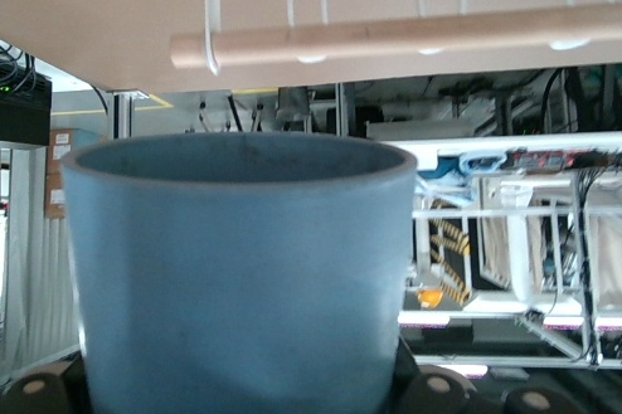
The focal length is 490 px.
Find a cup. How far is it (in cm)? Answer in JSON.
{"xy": [241, 288], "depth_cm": 7.5}
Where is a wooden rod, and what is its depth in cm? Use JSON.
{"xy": [432, 32], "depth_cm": 19.3}
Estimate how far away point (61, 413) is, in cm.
9.5
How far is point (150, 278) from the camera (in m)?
0.076
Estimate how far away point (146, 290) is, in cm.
7.7
